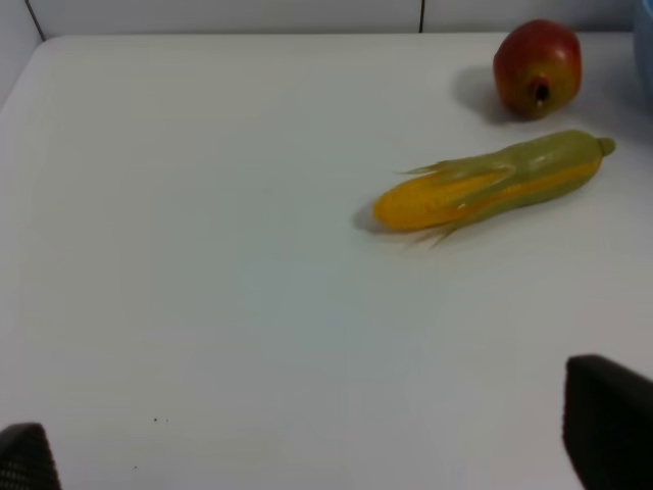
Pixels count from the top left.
Q: Compute the depth of the pomegranate at x=538, y=68 in camera coordinates.
[A] 99 centimetres [B] 47 centimetres
A: B
Q: Compute the depth of the corn cob at x=489, y=193 in camera coordinates.
[A] 63 centimetres [B] 42 centimetres
A: B
Q: Compute the depth of the spot at pixel x=105, y=258 in camera coordinates.
[A] 20 centimetres [B] 43 centimetres
A: B
Q: Compute the depth of the spot at pixel x=342, y=353 in camera coordinates.
[A] 121 centimetres [B] 38 centimetres [C] 67 centimetres [D] 21 centimetres
A: B
Q: Compute the depth of the spot at pixel x=208, y=345 in camera coordinates.
[A] 21 centimetres [B] 38 centimetres [C] 6 centimetres [D] 11 centimetres
A: B
